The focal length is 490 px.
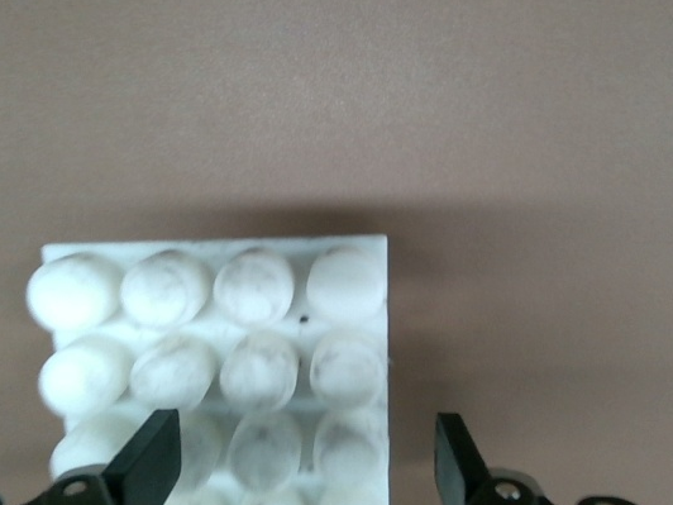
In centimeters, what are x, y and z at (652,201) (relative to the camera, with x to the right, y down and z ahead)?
(12.1, -1.9, 18.4)

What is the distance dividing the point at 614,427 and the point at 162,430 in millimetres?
175

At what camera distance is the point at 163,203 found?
0.183m

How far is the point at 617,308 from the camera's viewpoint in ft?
0.624

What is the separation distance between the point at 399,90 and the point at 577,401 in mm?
142

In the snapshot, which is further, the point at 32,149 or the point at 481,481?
the point at 32,149

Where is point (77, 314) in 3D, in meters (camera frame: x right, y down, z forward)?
(-0.087, 0.021, 0.165)

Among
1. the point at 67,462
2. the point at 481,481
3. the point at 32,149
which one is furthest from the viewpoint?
the point at 32,149

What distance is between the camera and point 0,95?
0.578 feet

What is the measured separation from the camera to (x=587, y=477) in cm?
20.2

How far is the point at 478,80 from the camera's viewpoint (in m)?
0.176

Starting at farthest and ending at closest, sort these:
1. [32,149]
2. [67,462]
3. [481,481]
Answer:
[32,149] > [67,462] > [481,481]

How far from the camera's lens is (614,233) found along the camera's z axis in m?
0.185

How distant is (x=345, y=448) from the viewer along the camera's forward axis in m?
0.161

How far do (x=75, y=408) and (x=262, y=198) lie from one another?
0.097 metres

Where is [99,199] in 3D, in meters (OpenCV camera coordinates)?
(-0.088, -0.020, 0.182)

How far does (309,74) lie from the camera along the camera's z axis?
0.576 ft

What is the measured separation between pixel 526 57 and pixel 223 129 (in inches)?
4.46

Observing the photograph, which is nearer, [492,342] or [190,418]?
[190,418]

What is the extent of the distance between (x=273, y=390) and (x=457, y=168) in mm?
103

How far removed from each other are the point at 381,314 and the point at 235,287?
0.160 feet

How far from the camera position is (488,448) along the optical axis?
19.9 centimetres

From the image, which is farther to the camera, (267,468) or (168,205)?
(168,205)
